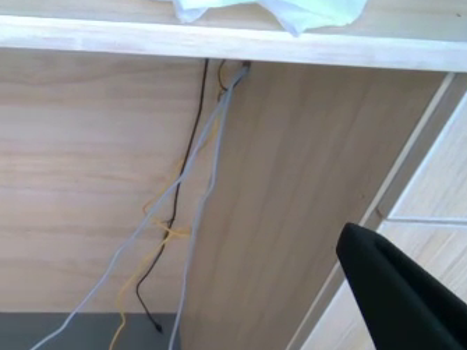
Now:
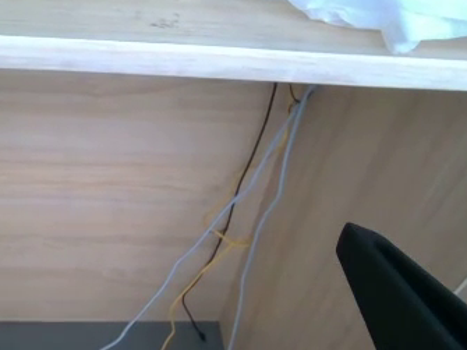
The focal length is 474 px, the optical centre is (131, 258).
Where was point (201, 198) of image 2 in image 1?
[145, 188]
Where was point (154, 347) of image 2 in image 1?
[109, 338]
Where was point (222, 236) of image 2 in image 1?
[166, 226]
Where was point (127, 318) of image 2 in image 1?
[84, 309]
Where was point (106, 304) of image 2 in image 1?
[62, 295]
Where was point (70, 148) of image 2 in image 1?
[9, 137]
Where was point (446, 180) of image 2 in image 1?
[328, 161]
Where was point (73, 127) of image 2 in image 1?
[10, 116]
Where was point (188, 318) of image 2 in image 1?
[143, 310]
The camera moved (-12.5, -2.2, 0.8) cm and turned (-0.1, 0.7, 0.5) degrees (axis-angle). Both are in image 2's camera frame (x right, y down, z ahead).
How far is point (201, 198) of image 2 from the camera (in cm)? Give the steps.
Same point in image 1: (145, 188)
Lens distortion: small
With the camera's turn undone = (145, 188) rotated by (0.1, -0.7, -0.5) degrees = (139, 187)
Parallax in x = 139 - 201 = -62 px
Pixels from centre = 139 - 131 = 8 px
Depth = (focal length · move right - pixels from centre · move ahead) / parallax = (474 · (-12.5) - 8 · 0.8) / (-62) = (-5925 - 6.4) / (-62) = -5931.4 / (-62) = 95.7 cm
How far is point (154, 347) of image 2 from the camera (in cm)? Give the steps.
Same point in image 1: (109, 338)
Lens distortion: small
With the camera's turn undone = (109, 338) rotated by (0.1, -0.7, -0.5) degrees = (104, 337)
Parallax in x = 104 - 154 = -50 px
Pixels from centre = 104 - 131 = -27 px
Depth = (focal length · move right - pixels from centre · move ahead) / parallax = (474 · (-12.5) - (-27) · 0.8) / (-50) = (-5925 - (-21.6)) / (-50) = -5903.4 / (-50) = 118.1 cm
